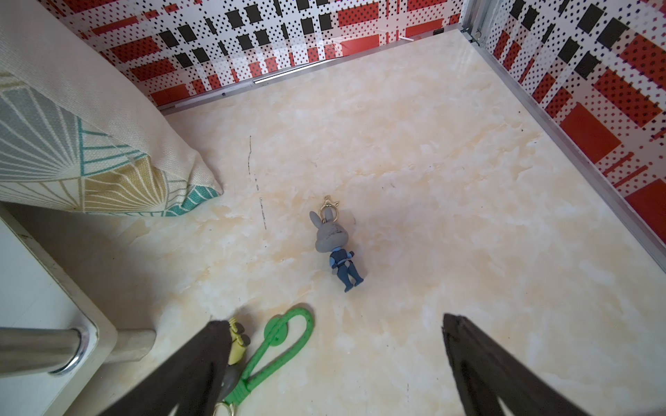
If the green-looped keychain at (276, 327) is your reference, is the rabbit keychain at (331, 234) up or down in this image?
up
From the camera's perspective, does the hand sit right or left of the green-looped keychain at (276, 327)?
right
